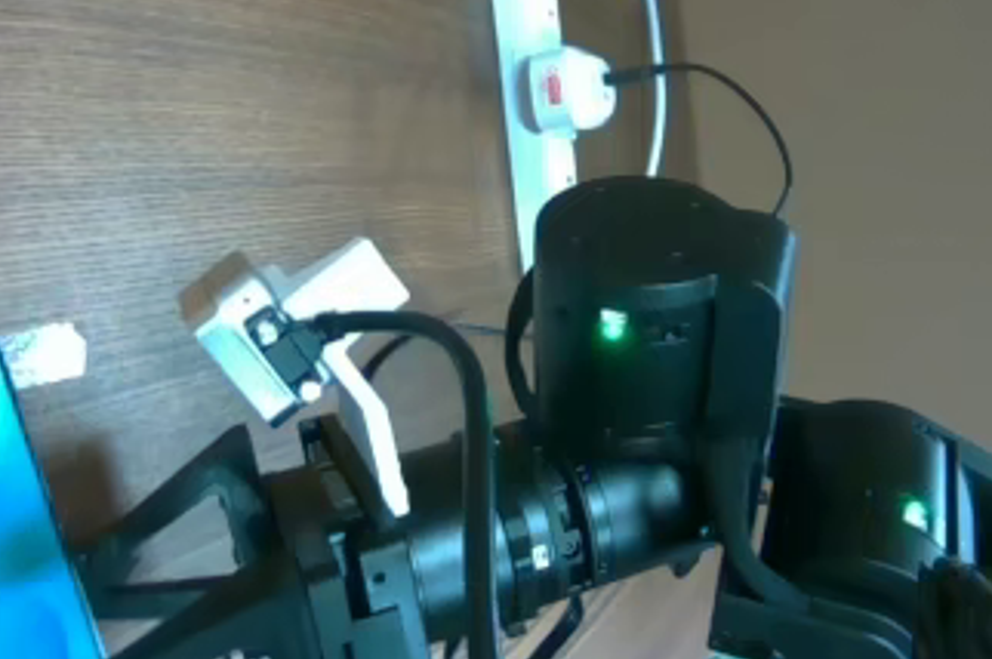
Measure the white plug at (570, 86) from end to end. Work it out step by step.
Physical size ≈ 5.3 cm
Edges: (566, 46), (575, 135)
Size in the image = √((575 − 566)² + (135 − 46)²) = 89 px
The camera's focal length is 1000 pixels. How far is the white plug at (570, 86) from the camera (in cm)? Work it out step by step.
Depth = focal length × physical size ÷ size in the image = 1000 × 5.3 ÷ 89 = 59.6 cm
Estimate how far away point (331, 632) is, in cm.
23.3
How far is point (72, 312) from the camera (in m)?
0.329
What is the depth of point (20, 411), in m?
0.298
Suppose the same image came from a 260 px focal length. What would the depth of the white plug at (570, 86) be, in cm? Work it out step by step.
Depth = focal length × physical size ÷ size in the image = 260 × 5.3 ÷ 89 = 15.5 cm
